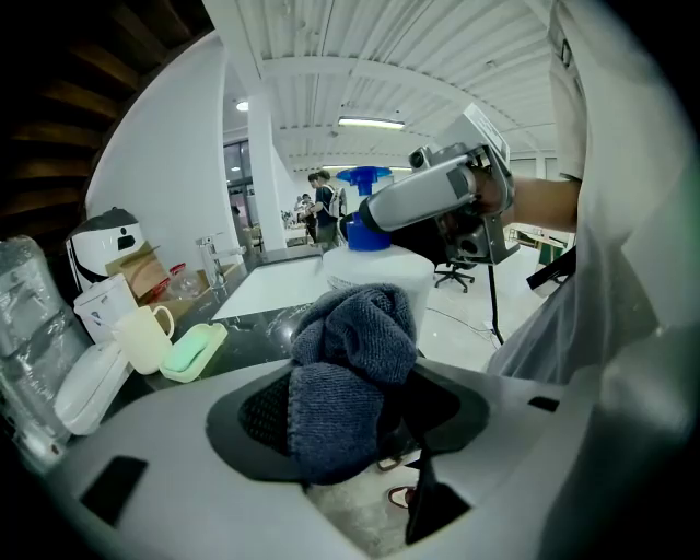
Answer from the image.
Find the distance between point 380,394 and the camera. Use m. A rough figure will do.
It's 0.06 m away.
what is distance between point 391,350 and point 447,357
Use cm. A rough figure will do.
Somewhere around 155 cm.
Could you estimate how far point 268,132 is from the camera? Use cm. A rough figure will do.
The depth is 140 cm.
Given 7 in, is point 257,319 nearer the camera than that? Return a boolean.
False
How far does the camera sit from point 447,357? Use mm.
About 1216 mm from the camera.
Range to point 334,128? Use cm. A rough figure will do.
Looks like 274 cm.
